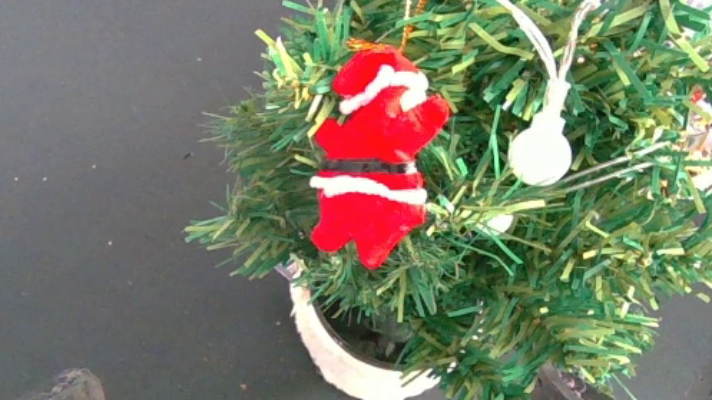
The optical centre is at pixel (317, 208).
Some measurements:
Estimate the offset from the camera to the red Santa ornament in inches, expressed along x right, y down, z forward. (0.5, -0.3, 5.7)
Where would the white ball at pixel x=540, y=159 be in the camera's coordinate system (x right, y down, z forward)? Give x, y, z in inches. (2.2, -0.5, 5.5)
